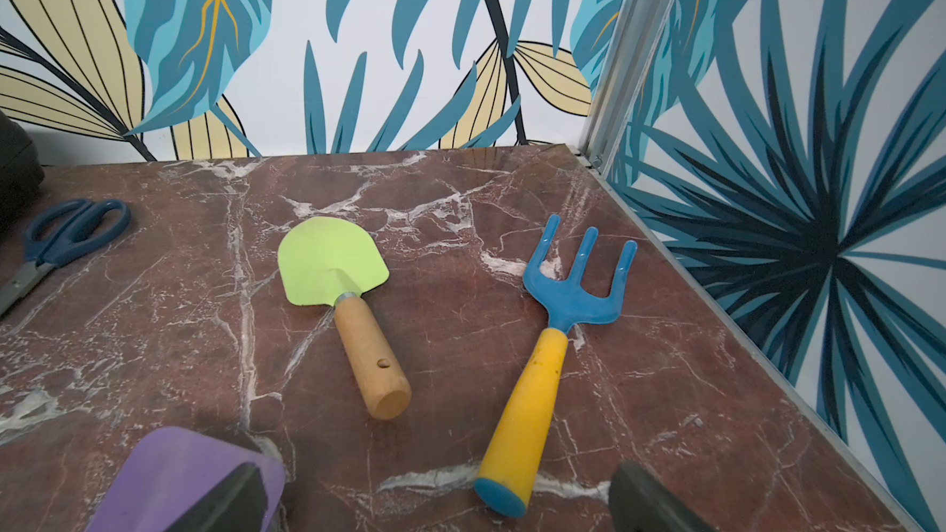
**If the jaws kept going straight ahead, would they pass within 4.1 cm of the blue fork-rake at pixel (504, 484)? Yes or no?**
No.

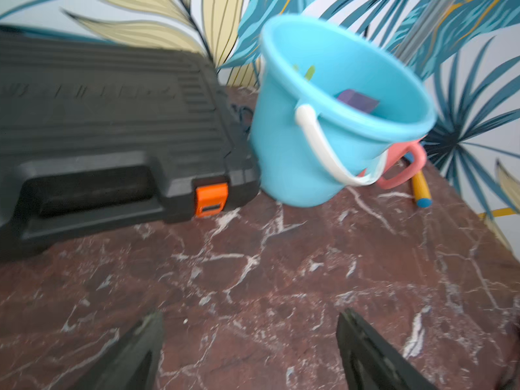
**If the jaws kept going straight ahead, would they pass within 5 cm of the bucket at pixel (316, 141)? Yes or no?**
No.

